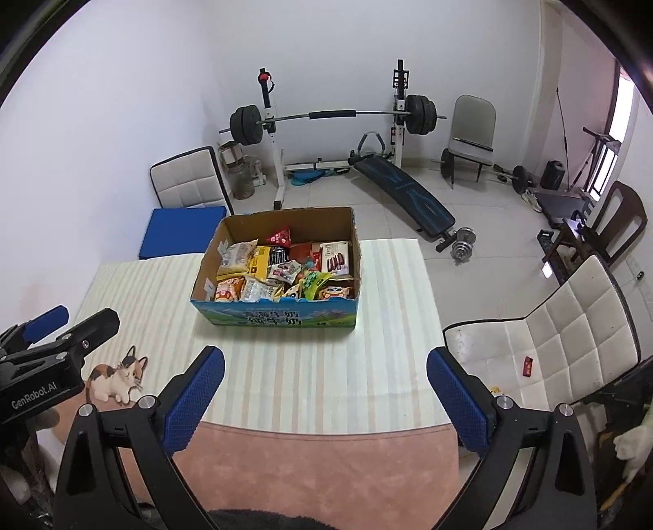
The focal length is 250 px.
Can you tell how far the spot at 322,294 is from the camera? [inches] Its depth is about 20.5 inches.
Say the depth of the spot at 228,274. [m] Depth: 0.557 metres.
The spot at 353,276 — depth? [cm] 54.8 centimetres, roughly.
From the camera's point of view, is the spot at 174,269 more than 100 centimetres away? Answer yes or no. no
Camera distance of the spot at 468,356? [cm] Close to 71.2 centimetres.
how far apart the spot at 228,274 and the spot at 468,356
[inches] About 30.3 inches.
